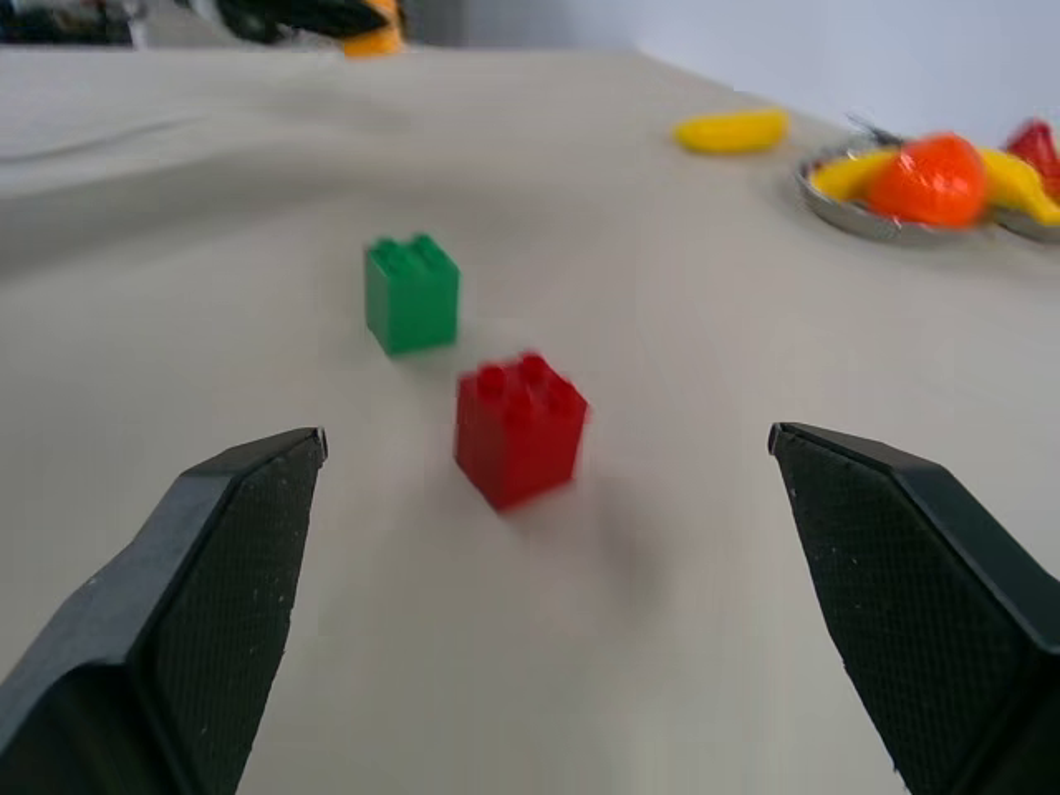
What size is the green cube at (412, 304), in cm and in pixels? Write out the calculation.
Actual span: about 4.6 cm
Edges: (412, 240), (412, 350)
Span in pixels = 350 - 240 = 110 px
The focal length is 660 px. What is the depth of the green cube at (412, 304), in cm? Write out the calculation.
Depth = focal length * actual span / span in pixels = 660 * 4.6 / 110 = 27.6 cm
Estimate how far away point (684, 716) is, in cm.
16.4
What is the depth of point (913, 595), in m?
0.069
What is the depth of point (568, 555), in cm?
20.3
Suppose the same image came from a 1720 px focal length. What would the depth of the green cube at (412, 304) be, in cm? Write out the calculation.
Depth = focal length * actual span / span in pixels = 1720 * 4.6 / 110 = 71.9 cm
